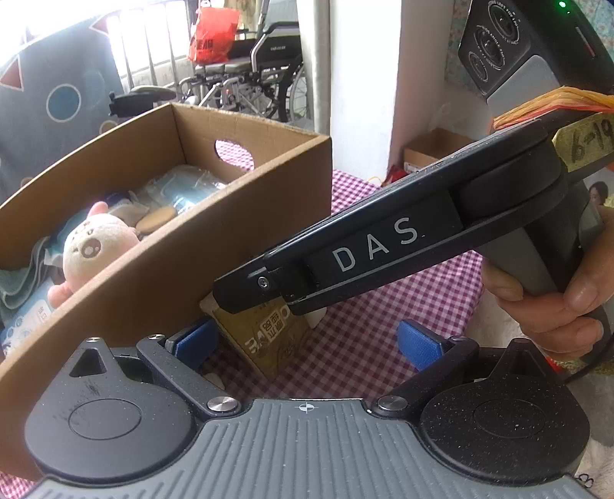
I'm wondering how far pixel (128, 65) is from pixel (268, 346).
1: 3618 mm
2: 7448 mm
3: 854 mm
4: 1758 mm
4
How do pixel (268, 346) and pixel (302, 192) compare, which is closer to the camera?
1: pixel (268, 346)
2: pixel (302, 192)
1
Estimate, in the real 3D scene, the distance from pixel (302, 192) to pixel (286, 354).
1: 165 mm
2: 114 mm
2
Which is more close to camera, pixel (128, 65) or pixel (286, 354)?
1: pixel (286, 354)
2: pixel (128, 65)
1
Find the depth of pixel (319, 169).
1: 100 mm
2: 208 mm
2
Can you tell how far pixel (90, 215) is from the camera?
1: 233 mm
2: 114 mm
1
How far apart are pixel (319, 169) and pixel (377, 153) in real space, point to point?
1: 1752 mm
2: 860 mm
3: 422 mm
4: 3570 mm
2
